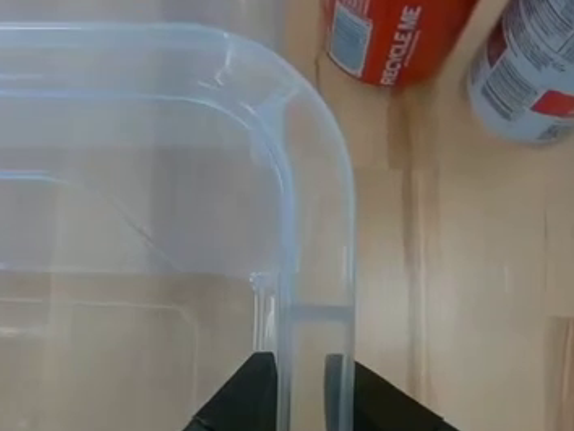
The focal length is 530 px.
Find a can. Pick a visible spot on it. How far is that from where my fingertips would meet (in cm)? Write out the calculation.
Where the fingertips would meet: at (302, 375), depth ~ 11.0 cm
Can: at (396, 26), depth ~ 19.4 cm
Forward = object depth - fingertip depth = 19.4 - 11.0 = 8.4 cm
Right of the fingertips ~ 4.3 cm
Down from the fingertips ~ -11.5 cm
Distance = sqrt(forward**2 + right**2 + down**2) = sqrt(8.4**2 + 4.3**2 + (-11.5)**2) = 14.9 cm
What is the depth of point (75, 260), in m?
0.243
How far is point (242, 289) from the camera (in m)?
0.236
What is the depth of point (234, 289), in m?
0.236
